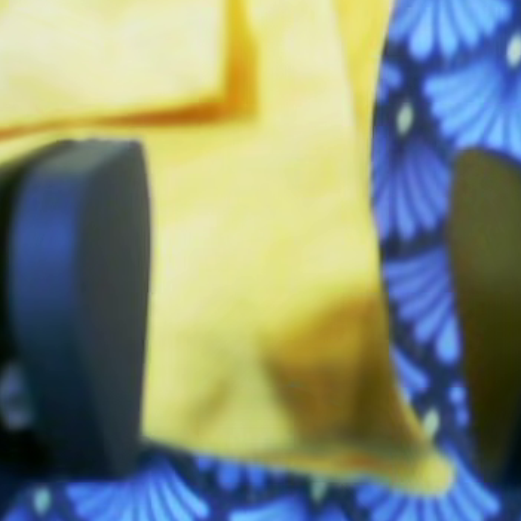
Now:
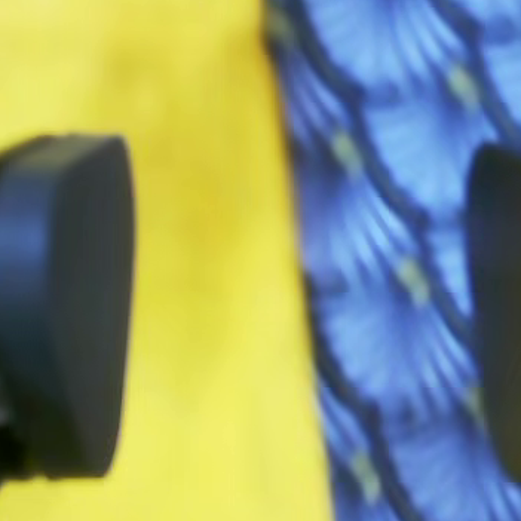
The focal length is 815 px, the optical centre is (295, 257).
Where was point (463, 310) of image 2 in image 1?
out of view
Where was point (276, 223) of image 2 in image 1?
out of view
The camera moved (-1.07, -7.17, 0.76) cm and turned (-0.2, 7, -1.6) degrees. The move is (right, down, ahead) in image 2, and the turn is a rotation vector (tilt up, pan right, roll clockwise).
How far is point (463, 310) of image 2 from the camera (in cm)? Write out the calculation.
In image 1: out of view, so can't triangulate
Depth ≈ 16.3 cm
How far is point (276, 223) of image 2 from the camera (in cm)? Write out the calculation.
In image 1: out of view, so can't triangulate
Depth ≈ 16.6 cm
